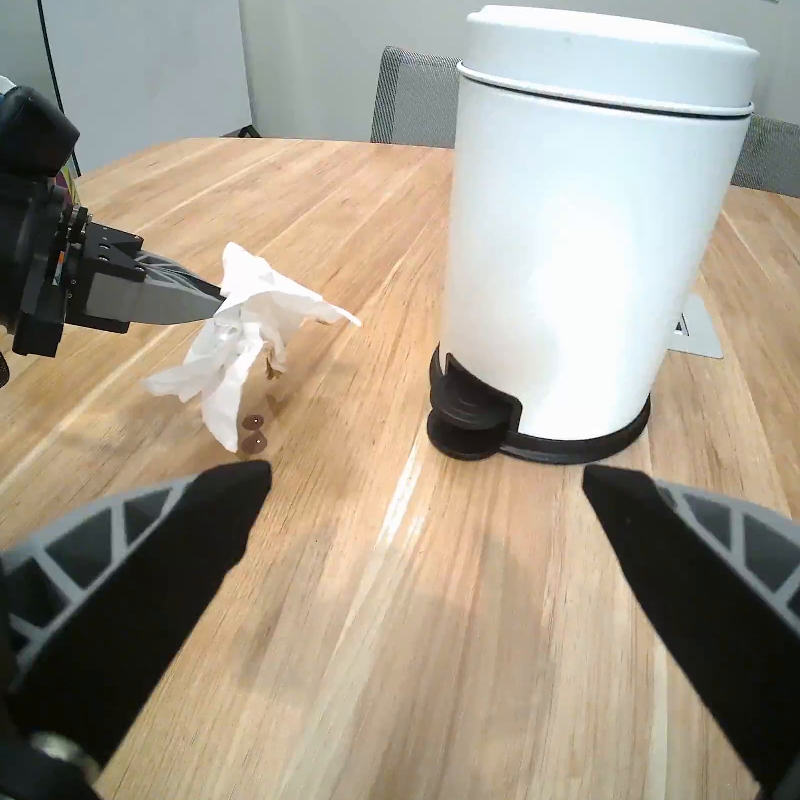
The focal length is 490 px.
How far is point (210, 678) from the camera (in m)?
0.217
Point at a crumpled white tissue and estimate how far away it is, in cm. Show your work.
Location: (248, 331)
Endpoints: (206, 426), (296, 281)
Size in the image = sqrt((296 - 206)**2 + (426 - 281)**2) = 171 px
Real size ~ 10.6 cm
Distance from the camera = focal length * real size / size in the image = 490 * 10.6 / 171 = 30.4 cm
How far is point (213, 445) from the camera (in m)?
0.340
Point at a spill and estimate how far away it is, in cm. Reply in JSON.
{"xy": [254, 441], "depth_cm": 34.4}
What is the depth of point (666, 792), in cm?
17.7
